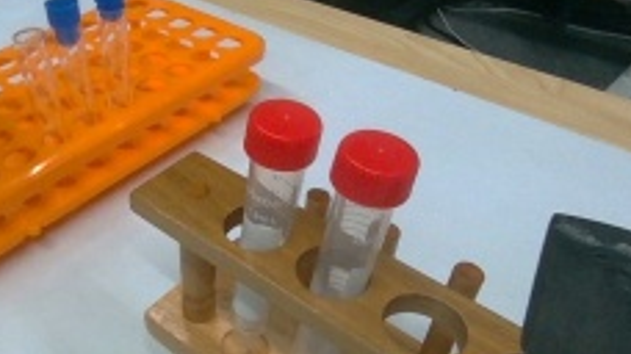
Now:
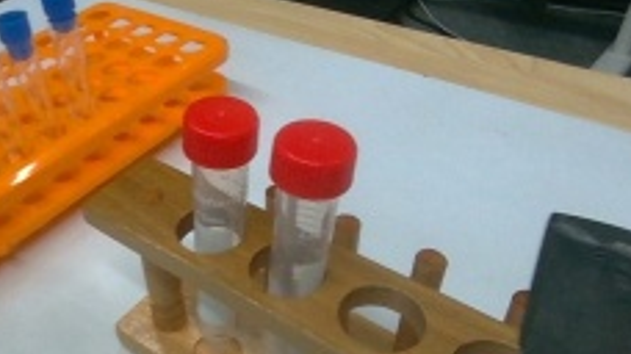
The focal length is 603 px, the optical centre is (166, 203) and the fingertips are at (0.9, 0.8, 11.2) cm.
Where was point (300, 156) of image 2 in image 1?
[364, 164]
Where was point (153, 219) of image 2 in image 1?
[200, 213]
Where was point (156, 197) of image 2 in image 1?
[203, 192]
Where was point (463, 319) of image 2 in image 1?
[504, 333]
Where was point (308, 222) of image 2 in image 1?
[357, 228]
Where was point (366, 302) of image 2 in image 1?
[407, 309]
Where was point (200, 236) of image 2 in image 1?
[248, 233]
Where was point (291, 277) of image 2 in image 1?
[335, 280]
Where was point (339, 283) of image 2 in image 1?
[382, 289]
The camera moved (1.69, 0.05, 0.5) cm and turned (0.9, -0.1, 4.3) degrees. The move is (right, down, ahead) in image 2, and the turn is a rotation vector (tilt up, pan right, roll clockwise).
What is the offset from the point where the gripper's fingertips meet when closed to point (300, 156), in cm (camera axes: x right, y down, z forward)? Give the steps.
Match in image 1: (364, 164)
Lens distortion: small
Without the rotation = (364, 164) rotated by (-0.9, 0.1, -4.3) degrees = (362, 159)
Shift in x = 362 − 300 = 62 px
Pixels from centre = 362 − 166 = 196 px
Depth = (focal length × move right − pixels from centre × move ahead) / shift = (603 × 1.69 − 196 × 0.5) / 62 = (1019.07 − 98) / 62 = 921.07 / 62 = 14.9 cm
Right of the camera = (x − centre x) × depth / focal length = (300 − 166) × 14.9 / 603 = 3.3 cm
Down from the camera = (y − centre y) × depth / focal length = (156 − 203) × 14.9 / 603 = -1.2 cm
Offset = (right, down, depth) − fingertips = (3.3, -1.2, 14.9) − (0.9, 0.8, 11.2) = (2.4, -2.0, 3.7) cm
Between the fingers? no
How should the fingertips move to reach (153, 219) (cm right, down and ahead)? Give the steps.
Match in image 1: (200, 213)
Lens distortion: small
Without the rotation = (200, 213) rotated by (-0.9, 0.1, -4.3) degrees = (202, 220)
Shift in x = 202 − 153 = 49 px
Pixels from centre = 202 − 166 = 36 px
Depth = (focal length × move right − pixels from centre × move ahead) / shift = (603 × 1.69 − 36 × 0.5) / 49 = (1019.07 − 18) / 49 = 1001.07 / 49 = 20.4 cm
Right of the camera = (x − centre x) × depth / focal length = (153 − 166) × 20.4 / 603 = -0.4 cm
Down from the camera = (y − centre y) × depth / focal length = (219 − 203) × 20.4 / 603 = 0.5 cm
Offset = (right, down, depth) − fingertips = (-0.4, 0.5, 20.4) − (0.9, 0.8, 11.2) = (-1.3, -0.3, 9.2) cm
Between the fingers? no
